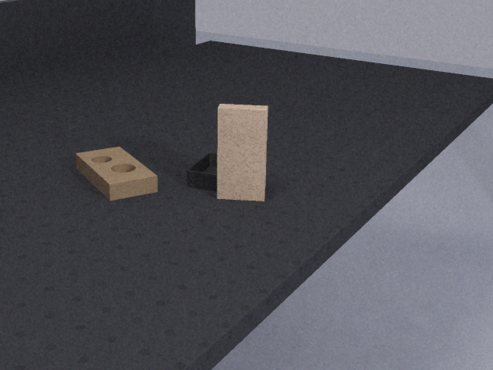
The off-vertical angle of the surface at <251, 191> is 0 degrees.
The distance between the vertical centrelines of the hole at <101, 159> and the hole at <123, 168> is 5.0 centimeters.
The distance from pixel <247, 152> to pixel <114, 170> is 20.2 centimeters.
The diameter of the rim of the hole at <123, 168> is 3.4 centimeters.
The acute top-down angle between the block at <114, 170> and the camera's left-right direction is 60 degrees.
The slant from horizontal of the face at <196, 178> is 90 degrees.
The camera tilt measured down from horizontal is 22 degrees.
